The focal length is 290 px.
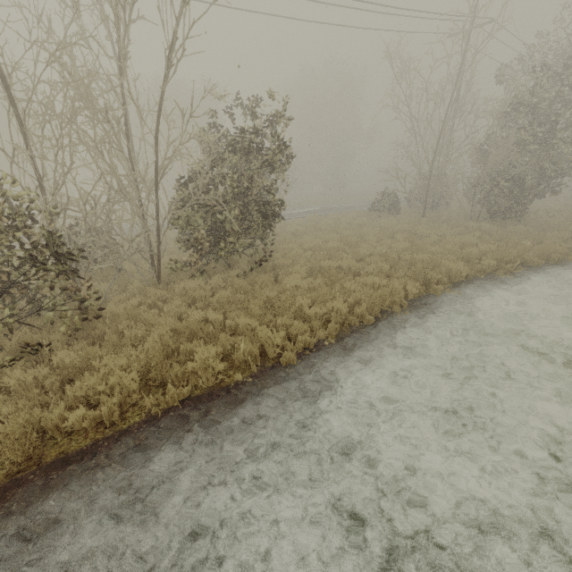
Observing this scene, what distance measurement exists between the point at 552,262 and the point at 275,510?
41.6 ft

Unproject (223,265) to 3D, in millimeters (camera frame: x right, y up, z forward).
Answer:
(-2265, 733, 10430)

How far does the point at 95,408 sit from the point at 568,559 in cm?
624

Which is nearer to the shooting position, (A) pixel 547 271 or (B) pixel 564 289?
(B) pixel 564 289

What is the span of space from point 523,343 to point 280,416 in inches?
220

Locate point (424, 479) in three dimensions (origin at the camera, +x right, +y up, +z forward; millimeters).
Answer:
(1743, -2442, 3609)

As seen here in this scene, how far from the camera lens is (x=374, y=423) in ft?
14.2

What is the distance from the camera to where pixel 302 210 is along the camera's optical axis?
26734 mm

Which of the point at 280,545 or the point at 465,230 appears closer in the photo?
the point at 280,545

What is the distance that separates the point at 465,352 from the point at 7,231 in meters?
9.67

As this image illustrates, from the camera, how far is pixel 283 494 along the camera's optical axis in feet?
11.2

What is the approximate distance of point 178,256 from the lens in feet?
40.0

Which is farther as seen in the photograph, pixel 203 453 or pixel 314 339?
pixel 314 339

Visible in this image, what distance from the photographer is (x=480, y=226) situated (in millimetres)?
15211

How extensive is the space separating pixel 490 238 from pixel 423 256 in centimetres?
483

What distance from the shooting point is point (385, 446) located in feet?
13.2

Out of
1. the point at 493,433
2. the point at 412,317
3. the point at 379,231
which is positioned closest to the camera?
the point at 493,433

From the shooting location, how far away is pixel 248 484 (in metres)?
3.54

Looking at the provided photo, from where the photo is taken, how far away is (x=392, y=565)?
2.86 meters

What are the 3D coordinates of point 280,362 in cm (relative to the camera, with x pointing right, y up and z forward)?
(-11, -149, 557)

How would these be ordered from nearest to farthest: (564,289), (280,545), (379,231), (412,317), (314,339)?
(280,545), (314,339), (412,317), (564,289), (379,231)

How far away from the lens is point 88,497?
3393 millimetres

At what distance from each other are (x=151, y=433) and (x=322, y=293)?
463 cm
